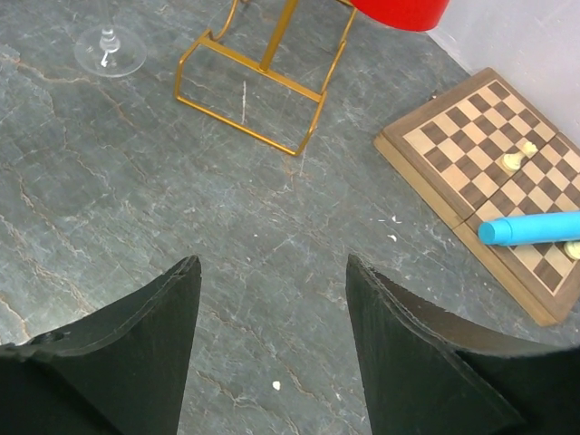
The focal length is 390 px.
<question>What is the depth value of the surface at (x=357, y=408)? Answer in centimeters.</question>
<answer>33.4 cm from the camera.</answer>
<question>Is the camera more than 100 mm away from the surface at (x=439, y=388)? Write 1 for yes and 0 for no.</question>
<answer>0</answer>
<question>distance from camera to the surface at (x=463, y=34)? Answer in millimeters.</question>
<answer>I'd say 637 mm.</answer>
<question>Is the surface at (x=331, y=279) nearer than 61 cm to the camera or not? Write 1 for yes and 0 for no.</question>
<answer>1</answer>
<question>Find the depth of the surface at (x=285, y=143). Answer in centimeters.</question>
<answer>That's 44.8 cm.</answer>
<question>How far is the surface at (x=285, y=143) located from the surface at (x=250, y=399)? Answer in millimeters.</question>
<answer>The distance is about 269 mm.</answer>
